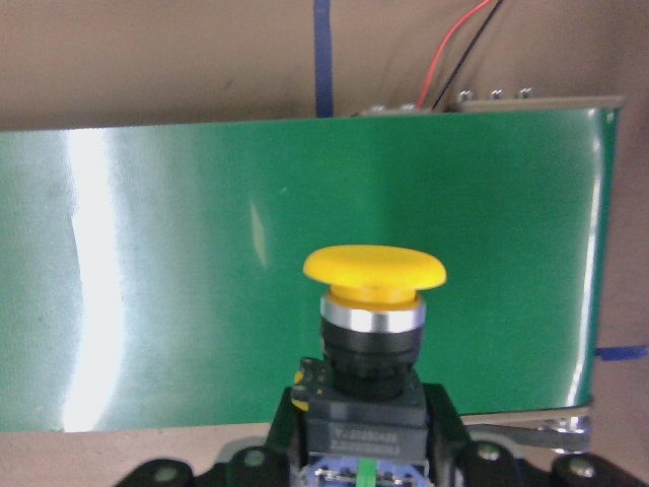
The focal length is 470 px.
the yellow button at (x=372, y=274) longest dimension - 4.4 cm
